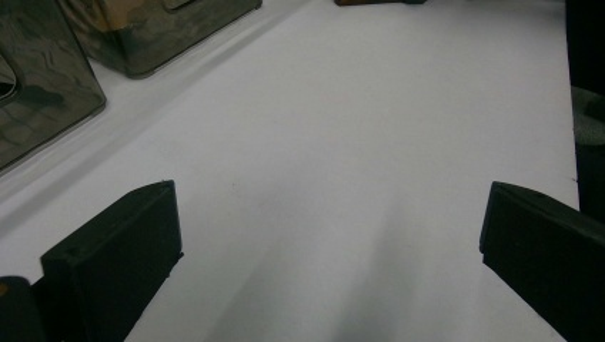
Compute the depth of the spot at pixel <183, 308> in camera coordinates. 119 millimeters
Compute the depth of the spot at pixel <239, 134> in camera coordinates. 180 millimeters
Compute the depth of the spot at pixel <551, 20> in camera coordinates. 317 millimeters
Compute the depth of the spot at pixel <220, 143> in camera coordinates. 175 millimeters
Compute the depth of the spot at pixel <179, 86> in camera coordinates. 203 millimeters
